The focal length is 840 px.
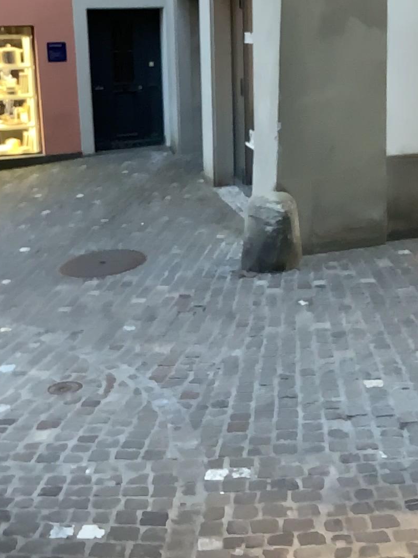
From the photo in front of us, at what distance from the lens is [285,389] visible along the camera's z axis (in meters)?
4.12

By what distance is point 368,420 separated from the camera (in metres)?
3.70

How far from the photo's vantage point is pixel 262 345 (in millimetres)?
4726

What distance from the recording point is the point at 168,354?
4.70 m

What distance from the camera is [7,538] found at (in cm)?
280

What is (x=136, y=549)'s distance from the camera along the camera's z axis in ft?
8.99

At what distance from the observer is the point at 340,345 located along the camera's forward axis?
464 centimetres

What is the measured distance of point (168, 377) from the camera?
4.37 metres
